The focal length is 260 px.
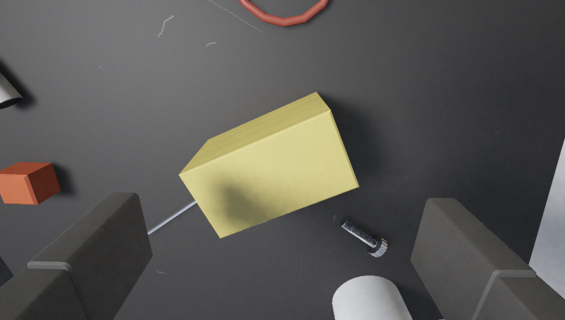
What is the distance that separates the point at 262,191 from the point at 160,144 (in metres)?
0.08

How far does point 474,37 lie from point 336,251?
0.16 meters

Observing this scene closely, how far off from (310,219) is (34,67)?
0.19 m

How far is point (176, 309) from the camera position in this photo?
8.62 inches

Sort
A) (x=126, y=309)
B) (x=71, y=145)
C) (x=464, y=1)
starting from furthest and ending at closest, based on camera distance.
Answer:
(x=126, y=309) → (x=71, y=145) → (x=464, y=1)

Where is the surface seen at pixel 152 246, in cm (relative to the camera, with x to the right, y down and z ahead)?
(-9.5, 6.3, 19.4)

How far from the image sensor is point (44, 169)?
162 mm

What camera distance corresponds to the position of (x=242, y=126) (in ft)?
0.50

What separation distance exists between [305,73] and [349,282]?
0.521 ft

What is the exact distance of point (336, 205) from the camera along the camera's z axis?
0.18 m

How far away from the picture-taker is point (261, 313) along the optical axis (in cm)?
22.0

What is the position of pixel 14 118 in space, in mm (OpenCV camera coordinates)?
(-160, -25, 158)

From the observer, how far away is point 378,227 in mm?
187

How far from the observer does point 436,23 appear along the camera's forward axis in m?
0.14

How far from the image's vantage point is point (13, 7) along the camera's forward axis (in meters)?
0.14

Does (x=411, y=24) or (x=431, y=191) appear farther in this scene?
(x=431, y=191)

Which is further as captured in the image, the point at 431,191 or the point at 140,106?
the point at 431,191
